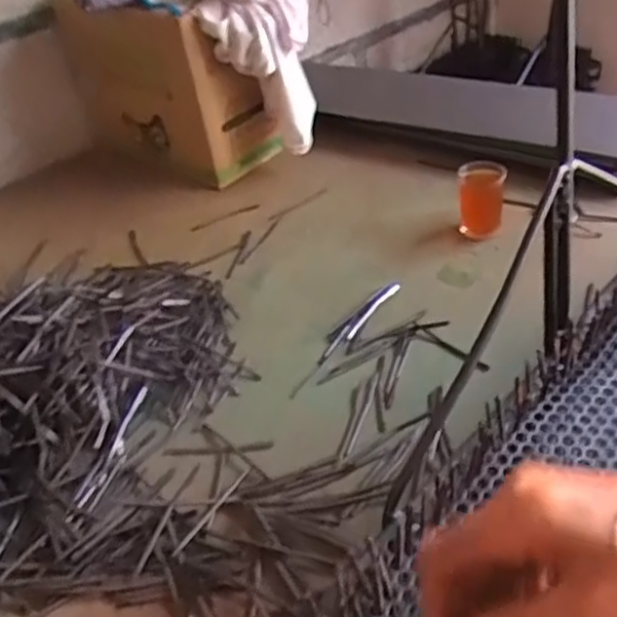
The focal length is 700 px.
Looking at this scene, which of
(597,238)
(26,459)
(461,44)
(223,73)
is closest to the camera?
(26,459)

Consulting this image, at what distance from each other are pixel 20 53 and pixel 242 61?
1.253 ft

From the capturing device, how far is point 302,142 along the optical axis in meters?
0.99

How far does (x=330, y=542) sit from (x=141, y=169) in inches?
27.66

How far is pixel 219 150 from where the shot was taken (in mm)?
982

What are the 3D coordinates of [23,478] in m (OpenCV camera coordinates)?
(-0.240, 0.143, 0.617)

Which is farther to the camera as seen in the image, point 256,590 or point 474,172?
point 474,172

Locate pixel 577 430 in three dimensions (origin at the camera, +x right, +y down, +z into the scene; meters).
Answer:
(0.187, 0.085, 0.481)

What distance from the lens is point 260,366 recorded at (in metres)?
0.70

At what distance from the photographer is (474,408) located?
0.65 metres

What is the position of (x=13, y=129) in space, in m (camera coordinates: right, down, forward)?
(-0.460, -0.281, 1.116)

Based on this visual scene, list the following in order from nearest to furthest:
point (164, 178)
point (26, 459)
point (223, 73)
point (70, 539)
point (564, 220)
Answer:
point (564, 220) < point (70, 539) < point (26, 459) < point (223, 73) < point (164, 178)

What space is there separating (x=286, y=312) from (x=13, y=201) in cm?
45.4

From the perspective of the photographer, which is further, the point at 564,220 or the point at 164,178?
the point at 164,178

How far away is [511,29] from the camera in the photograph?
199.8 centimetres

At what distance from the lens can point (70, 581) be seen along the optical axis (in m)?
0.54

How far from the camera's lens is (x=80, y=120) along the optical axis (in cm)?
113.9

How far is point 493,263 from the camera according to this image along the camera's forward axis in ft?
2.60

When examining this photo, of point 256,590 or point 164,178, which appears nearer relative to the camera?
point 256,590

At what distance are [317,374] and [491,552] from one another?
0.40 metres

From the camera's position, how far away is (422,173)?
3.248 feet

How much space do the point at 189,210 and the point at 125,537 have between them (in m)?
0.53

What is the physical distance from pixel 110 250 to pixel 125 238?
0.03 meters
